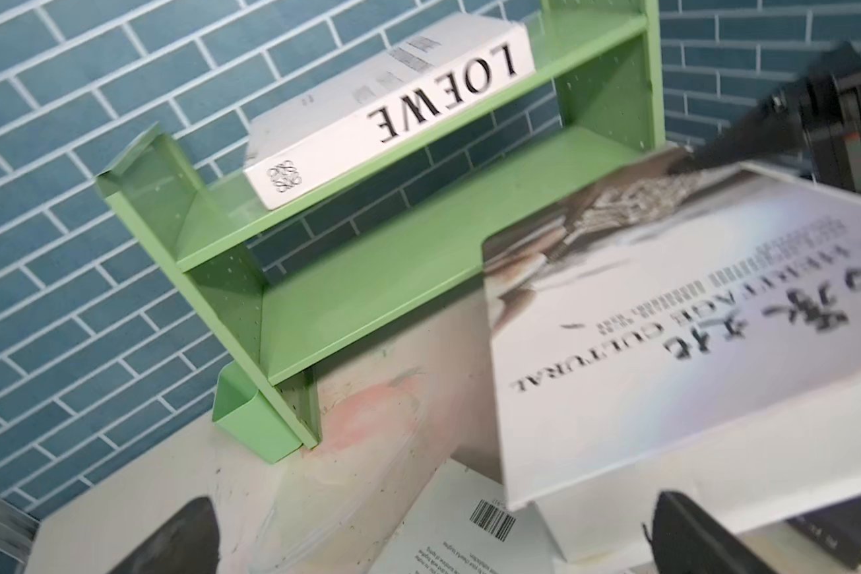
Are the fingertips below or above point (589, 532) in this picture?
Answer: above
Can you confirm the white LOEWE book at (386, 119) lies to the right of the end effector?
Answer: no
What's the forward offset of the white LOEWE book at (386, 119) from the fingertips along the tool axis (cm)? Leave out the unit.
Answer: 33.9
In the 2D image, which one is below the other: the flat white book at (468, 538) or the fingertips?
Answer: the flat white book at (468, 538)
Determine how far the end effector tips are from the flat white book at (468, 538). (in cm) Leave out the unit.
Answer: 29.4
